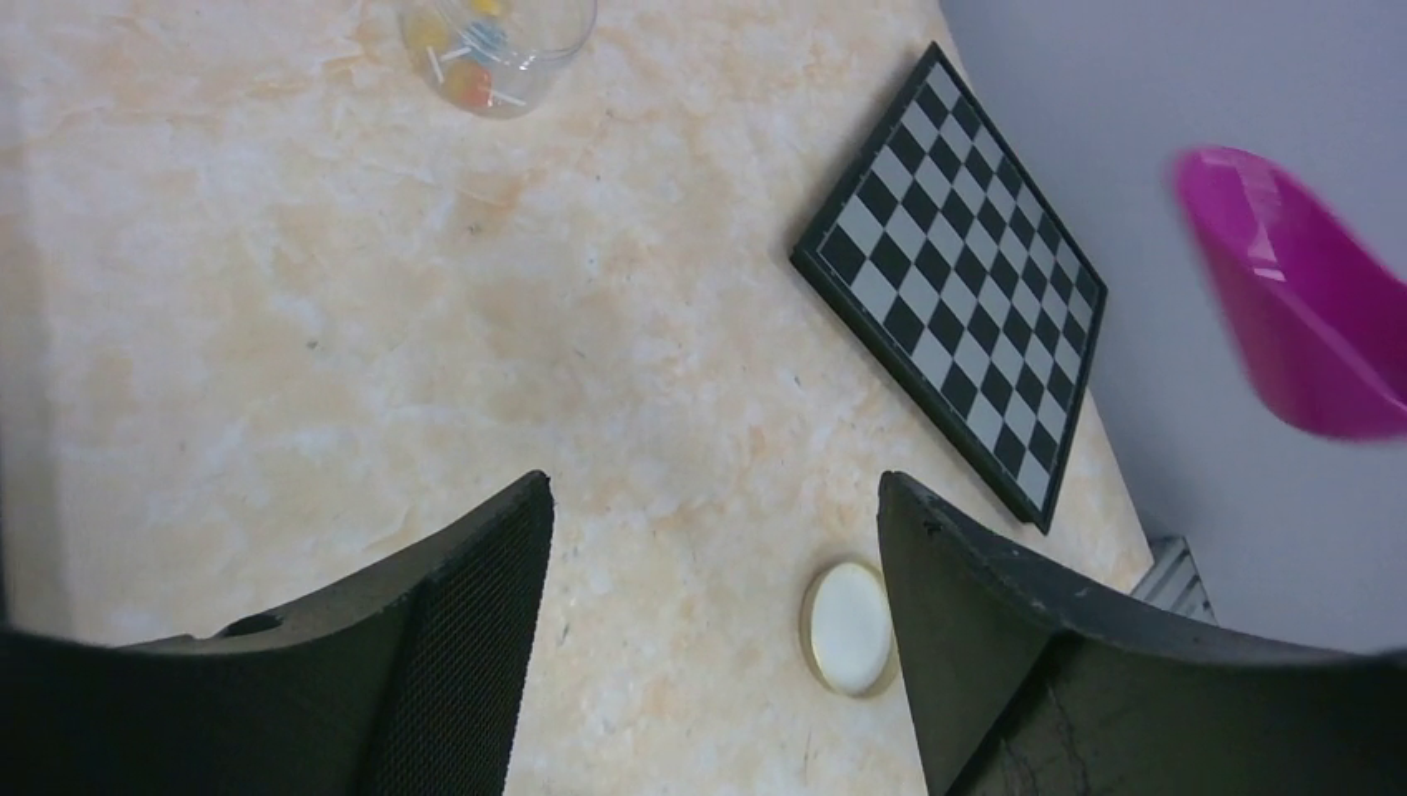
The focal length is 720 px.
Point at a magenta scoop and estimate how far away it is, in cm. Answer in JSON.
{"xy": [1311, 297], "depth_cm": 21.0}
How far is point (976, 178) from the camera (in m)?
0.636
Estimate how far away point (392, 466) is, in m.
0.323
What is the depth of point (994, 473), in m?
0.557
